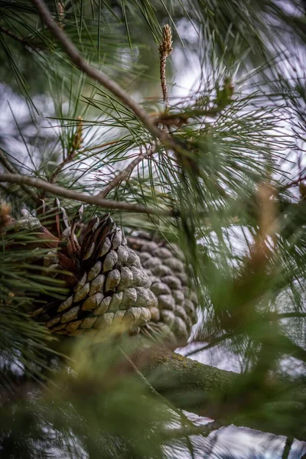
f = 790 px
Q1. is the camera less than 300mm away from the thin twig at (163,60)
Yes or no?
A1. No.

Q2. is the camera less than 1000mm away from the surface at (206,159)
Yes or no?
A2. Yes.

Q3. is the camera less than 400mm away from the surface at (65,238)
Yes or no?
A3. No.

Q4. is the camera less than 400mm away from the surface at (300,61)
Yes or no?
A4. No.

